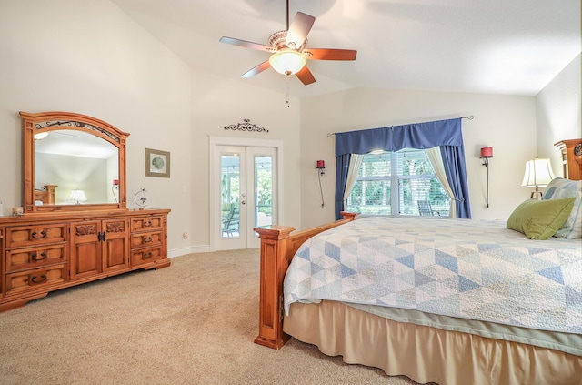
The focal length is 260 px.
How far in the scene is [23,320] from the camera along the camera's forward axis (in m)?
2.02

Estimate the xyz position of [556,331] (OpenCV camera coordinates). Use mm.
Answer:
(1155, 606, 1116)

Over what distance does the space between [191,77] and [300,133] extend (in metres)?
2.20

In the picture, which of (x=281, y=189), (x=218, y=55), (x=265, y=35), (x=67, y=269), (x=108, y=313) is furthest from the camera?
(x=281, y=189)

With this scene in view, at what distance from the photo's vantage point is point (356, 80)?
167 inches

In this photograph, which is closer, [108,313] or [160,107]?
[108,313]

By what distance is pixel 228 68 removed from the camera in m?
4.34

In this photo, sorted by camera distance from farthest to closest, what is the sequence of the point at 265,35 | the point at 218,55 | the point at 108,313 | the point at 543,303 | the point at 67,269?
the point at 218,55 > the point at 265,35 > the point at 67,269 > the point at 108,313 > the point at 543,303

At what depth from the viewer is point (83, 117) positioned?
2996 millimetres

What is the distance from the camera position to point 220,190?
467cm

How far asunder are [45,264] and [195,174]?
7.93ft

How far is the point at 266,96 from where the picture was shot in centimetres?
491

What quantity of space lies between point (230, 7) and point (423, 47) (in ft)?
7.11

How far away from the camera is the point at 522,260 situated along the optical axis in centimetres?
120

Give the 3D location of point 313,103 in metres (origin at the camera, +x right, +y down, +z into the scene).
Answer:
(0.43, -1.74, 4.99)

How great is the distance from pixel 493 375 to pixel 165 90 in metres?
4.80

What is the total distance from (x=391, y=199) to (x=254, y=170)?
2.51m

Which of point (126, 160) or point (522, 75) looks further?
point (126, 160)

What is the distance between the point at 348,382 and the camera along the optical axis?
4.43 feet

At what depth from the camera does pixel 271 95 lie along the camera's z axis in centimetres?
494

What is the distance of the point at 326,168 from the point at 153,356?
390cm

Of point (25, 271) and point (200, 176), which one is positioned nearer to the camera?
point (25, 271)

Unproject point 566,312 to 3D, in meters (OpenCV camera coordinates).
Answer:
(1.18, 0.52, 1.10)
